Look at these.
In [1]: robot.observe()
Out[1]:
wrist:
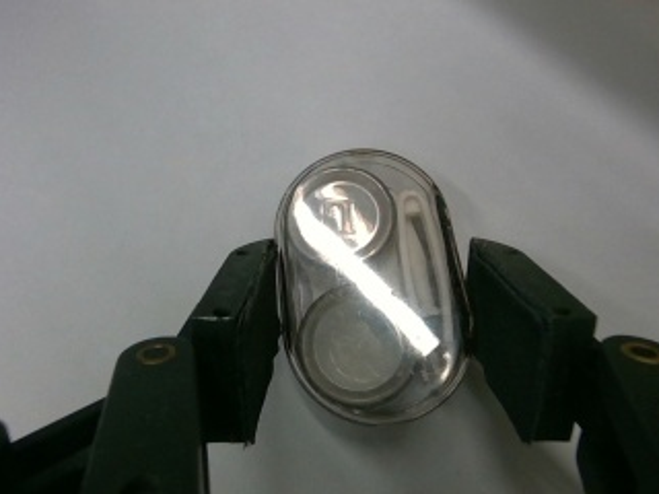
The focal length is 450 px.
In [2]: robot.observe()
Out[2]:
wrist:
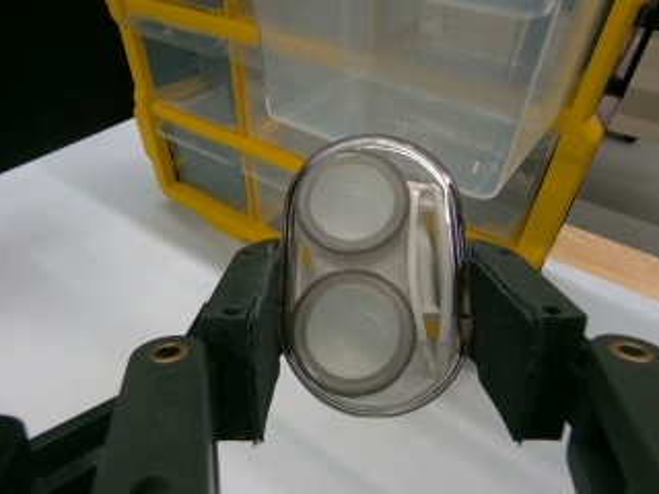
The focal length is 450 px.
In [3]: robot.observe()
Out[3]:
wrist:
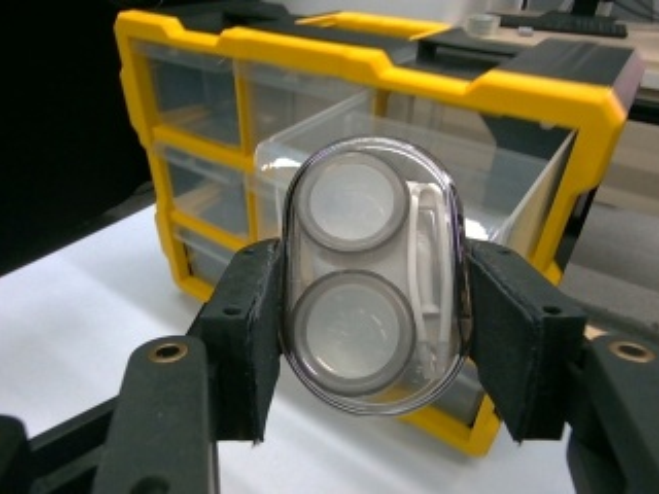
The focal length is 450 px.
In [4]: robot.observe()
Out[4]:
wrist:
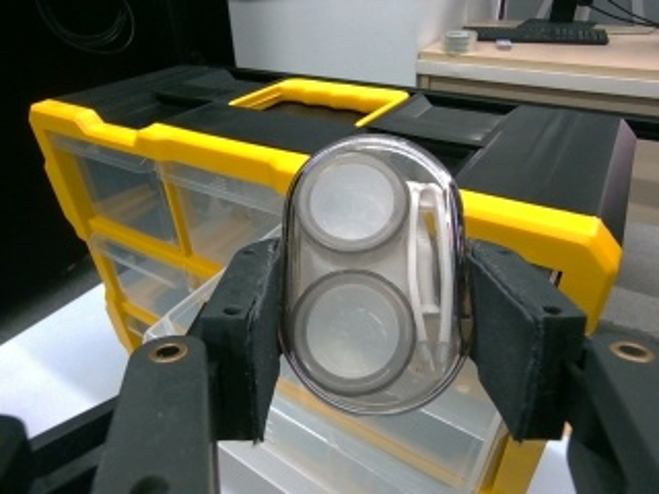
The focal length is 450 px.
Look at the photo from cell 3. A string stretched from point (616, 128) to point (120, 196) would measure 168.9 cm.
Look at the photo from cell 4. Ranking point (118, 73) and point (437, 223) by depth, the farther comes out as point (118, 73).
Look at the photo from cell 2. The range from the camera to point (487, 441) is 30.8 cm.
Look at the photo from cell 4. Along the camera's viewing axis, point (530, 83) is 116.2 cm out.
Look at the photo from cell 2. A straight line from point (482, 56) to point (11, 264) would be 46.2 cm long.
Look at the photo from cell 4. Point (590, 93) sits 111.8 cm from the camera.
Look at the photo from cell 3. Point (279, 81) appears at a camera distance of 31.1 cm.
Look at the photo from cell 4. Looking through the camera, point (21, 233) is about 136.1 cm away.
